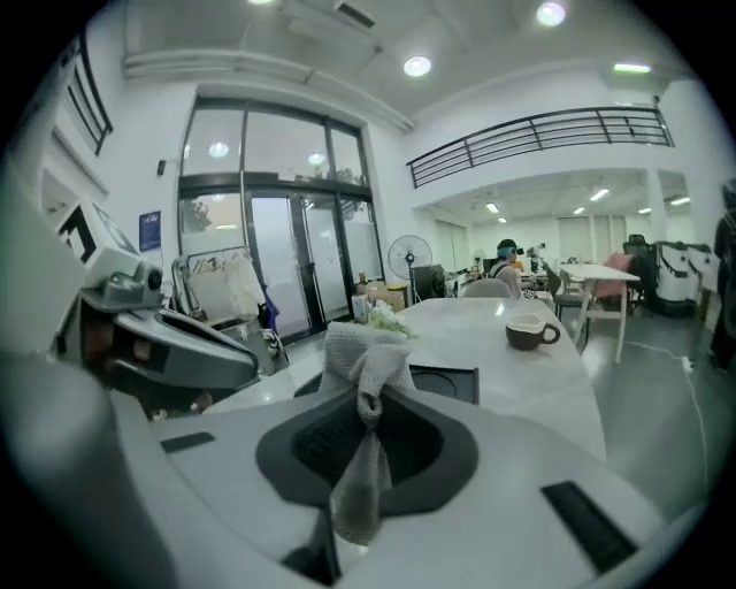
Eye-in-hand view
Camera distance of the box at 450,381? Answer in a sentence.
The depth of the box at 450,381 is 0.7 feet.
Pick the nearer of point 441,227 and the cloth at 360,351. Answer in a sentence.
Of the two, point 441,227 and the cloth at 360,351, the one nearest the camera is the cloth at 360,351.
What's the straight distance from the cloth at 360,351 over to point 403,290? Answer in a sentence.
The real-world distance between the cloth at 360,351 and point 403,290 is approximately 10.8 feet.
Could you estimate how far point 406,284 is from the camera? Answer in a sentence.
From where the picture was taken, point 406,284 is about 11.4 feet away.
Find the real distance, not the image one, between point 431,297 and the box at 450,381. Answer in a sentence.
Going straight from point 431,297 to the box at 450,381 covers 11.2 feet.
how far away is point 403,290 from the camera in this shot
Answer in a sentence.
From the lens, point 403,290 is about 11.0 feet away.
